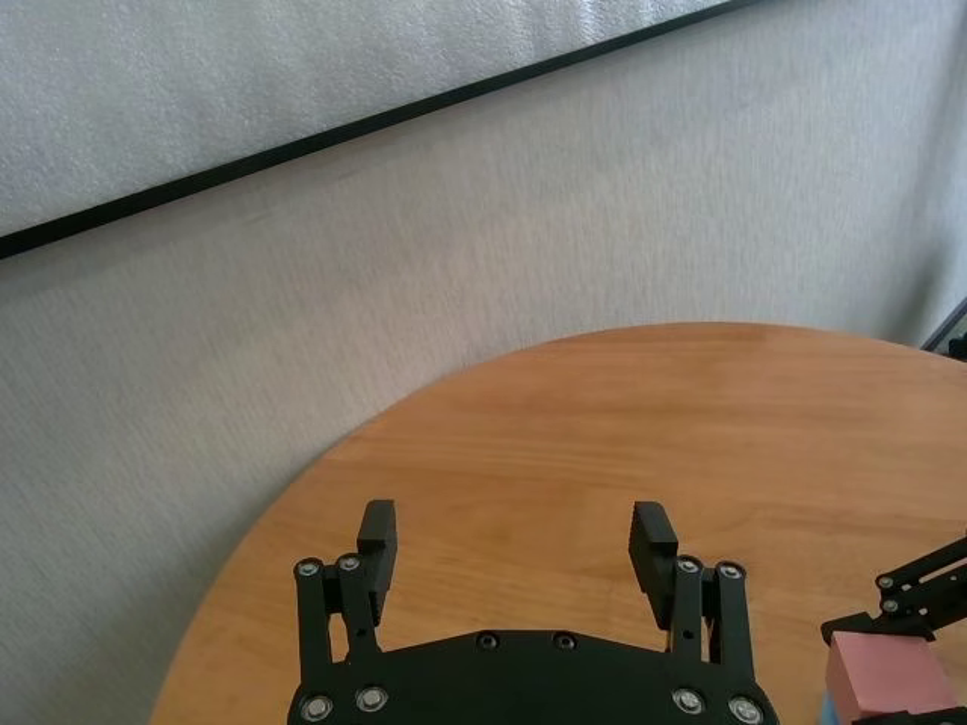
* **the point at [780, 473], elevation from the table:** 0.0 centimeters
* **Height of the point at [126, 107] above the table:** 29.7 centimeters
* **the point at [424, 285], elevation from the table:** 9.4 centimeters
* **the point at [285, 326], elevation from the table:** 11.8 centimeters
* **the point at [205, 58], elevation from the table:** 31.2 centimeters
